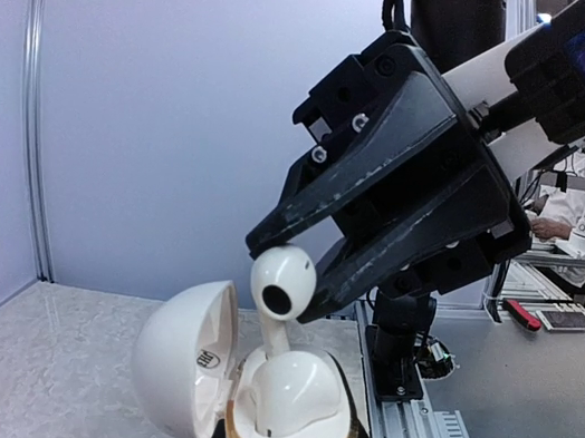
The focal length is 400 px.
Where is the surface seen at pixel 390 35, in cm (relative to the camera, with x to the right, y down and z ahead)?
(3.8, -7.2, 13.9)

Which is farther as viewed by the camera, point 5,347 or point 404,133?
point 5,347

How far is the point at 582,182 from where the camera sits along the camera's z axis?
0.70 metres

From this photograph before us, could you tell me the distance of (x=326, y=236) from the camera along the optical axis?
772mm

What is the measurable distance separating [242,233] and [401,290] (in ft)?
2.09

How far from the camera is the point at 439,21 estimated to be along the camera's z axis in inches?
6.94

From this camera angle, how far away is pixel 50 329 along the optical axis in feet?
1.95

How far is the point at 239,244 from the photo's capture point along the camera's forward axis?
78.7cm

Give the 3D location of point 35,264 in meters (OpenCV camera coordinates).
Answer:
(-0.620, 0.104, 0.808)

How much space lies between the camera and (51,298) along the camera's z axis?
703 mm

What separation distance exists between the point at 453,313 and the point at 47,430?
0.74 meters

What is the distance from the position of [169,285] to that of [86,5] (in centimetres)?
64.8

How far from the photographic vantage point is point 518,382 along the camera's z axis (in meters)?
0.52

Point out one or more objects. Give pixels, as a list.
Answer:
- lid (185, 361)

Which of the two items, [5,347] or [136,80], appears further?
[136,80]

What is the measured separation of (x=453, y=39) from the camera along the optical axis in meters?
0.18

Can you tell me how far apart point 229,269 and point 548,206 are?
4.141 feet

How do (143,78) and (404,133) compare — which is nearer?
(404,133)
